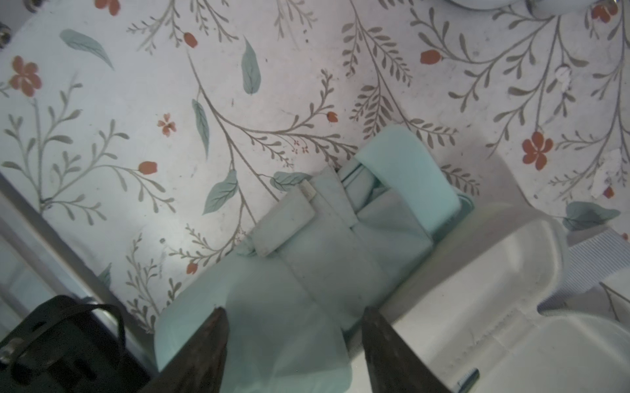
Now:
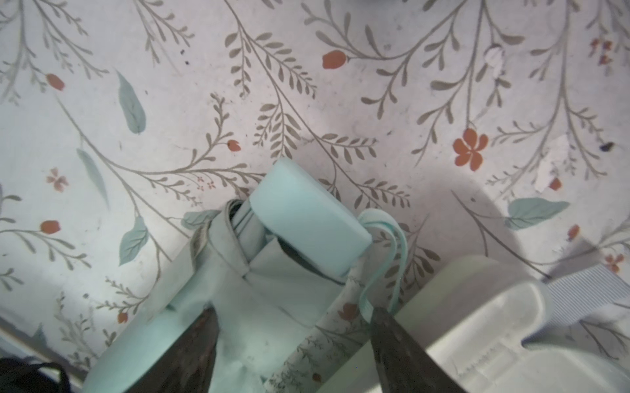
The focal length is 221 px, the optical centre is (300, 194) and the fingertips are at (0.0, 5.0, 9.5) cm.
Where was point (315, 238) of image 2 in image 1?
[422, 194]
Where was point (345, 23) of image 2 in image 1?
[443, 29]
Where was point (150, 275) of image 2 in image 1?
[229, 228]
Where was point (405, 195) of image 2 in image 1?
[476, 183]
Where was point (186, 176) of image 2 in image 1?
[285, 138]
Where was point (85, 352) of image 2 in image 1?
[145, 300]
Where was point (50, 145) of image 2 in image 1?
[169, 93]
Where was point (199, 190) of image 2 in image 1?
[294, 152]
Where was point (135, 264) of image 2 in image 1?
[217, 215]
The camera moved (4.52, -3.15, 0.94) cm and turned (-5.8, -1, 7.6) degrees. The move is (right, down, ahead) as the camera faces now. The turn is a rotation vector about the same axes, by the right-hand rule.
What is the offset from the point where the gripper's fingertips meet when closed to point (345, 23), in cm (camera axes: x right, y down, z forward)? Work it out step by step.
Match in image 1: (443, 29)
Lens distortion: small
With the camera's turn undone = (443, 29) rotated by (5.8, 1, -7.6) degrees = (435, -31)
Parallax in x = 435 - 345 = 90 px
Pixels from centre = 435 - 300 = 135 px
Depth = (focal length × move right - pixels from centre × move ahead) / parallax = (221 × 4.52 - 135 × 0.94) / 90 = (998.92 - 126.9) / 90 = 872.02 / 90 = 9.7 cm
Right of the camera ≈ 2.0 cm
Down from the camera ≈ -7.1 cm
From the fingertips = (right, down, depth) - fingertips = (2.0, -7.1, 9.7) - (0.0, 5.0, 9.5) = (2.0, -12.1, 0.2) cm
Between the fingers? no
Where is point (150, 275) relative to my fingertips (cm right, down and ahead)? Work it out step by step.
Match in image 1: (229, 228)
Lens distortion: small
With the camera's turn undone = (229, 228) rotated by (5.8, 1, -7.6) degrees = (238, 214)
Parallax in x = 238 - 150 = 88 px
Pixels from centre = 238 - 300 = -62 px
Depth = (focal length × move right - pixels from centre × move ahead) / parallax = (221 × 4.52 - (-62) × 0.94) / 88 = (998.92 - (-58.28)) / 88 = 1057.2 / 88 = 12.0 cm
Right of the camera ≈ -8.1 cm
Down from the camera ≈ 4.1 cm
From the fingertips = (right, down, depth) - fingertips = (-8.1, 4.1, 12.0) - (0.0, 5.0, 9.5) = (-8.1, -0.9, 2.5) cm
Between the fingers? no
